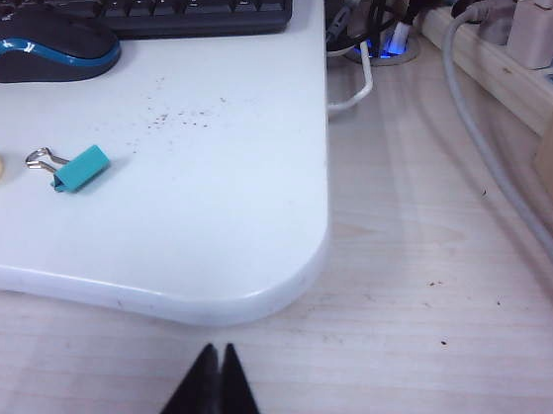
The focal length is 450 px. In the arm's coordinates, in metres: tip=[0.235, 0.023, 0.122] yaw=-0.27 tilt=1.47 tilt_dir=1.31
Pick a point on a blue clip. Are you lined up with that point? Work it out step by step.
Blue clip: at (77, 171)
Where the gripper would land if it went straight down: below the image
Offset right in the image ≈ -0.088 m
Offset up in the image ≈ 0.122 m
Image right, in the arm's axes = (cos(yaw), sin(yaw)) = (cos(-0.27), sin(-0.27)) = (0.964, -0.267)
Image up, in the arm's axes = (-sin(yaw), cos(yaw)) = (0.267, 0.964)
Move = offset right × image right + offset up × image up = -0.088 × (0.964, -0.267) + 0.122 × (0.267, 0.964) = (-0.052, 0.141) m
Target = tip + move = (0.235, 0.023) + (-0.052, 0.141) = (0.183, 0.164) m
Length of the move = √((-0.052)² + 0.141²) = 0.150 m
Lined up (within 0.02 m)? 0.150 ≥ 0.02, so no
